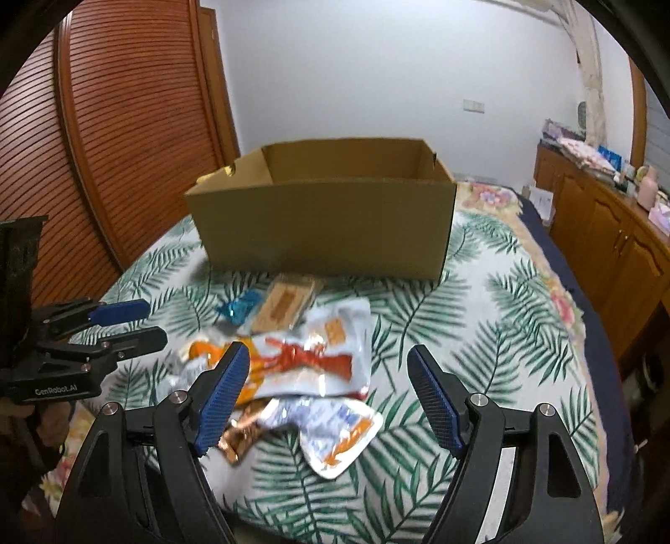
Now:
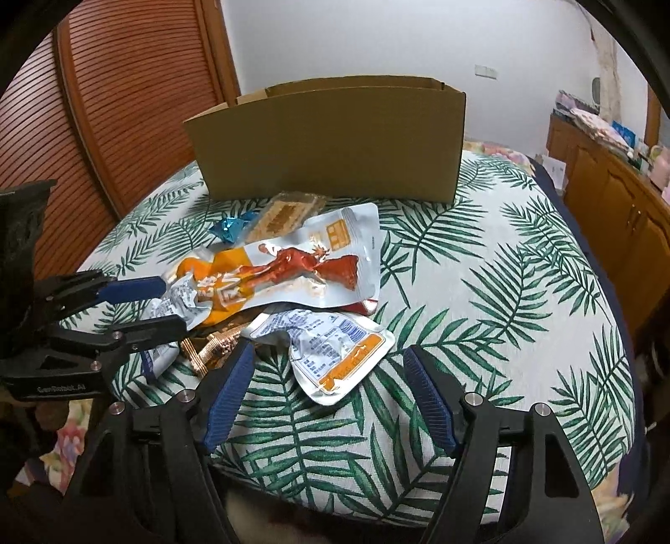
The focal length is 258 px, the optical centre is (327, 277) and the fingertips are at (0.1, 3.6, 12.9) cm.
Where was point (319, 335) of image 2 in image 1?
[322, 423]
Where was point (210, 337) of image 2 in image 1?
[232, 423]
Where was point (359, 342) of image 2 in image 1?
[354, 426]
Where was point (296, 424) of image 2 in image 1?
[306, 487]
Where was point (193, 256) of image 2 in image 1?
[203, 337]
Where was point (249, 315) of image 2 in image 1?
[262, 401]
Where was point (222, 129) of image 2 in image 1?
[224, 208]
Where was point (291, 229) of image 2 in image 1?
[292, 320]
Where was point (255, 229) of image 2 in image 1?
[259, 314]
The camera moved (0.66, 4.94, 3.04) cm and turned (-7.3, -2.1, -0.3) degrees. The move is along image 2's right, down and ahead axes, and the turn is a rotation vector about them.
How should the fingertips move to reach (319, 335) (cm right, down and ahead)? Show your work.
Same point in image 1: (322, 423)
Lens distortion: too large to triangulate
Depth ≈ 14.6 cm
Right of the camera = (x - centre x) * depth / focal length = (319 - 327) * 14.6 / 258 = -0.5 cm
Down from the camera = (y - centre y) * depth / focal length = (335 - 277) * 14.6 / 258 = 3.3 cm
Offset = (right, down, depth) - fingertips = (-0.5, 3.3, 14.6) - (0.1, 3.6, 12.9) = (-0.6, -0.3, 1.7) cm
Between the fingers? no
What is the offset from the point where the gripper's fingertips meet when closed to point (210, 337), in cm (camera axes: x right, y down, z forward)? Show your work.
Same point in image 1: (232, 423)
Lens distortion: too large to triangulate
Depth ≈ 14.2 cm
Right of the camera ≈ -7.1 cm
Down from the camera ≈ 3.7 cm
Offset = (right, down, depth) - fingertips = (-7.1, 3.7, 14.2) - (0.1, 3.6, 12.9) = (-7.2, 0.1, 1.3) cm
Between the fingers? no
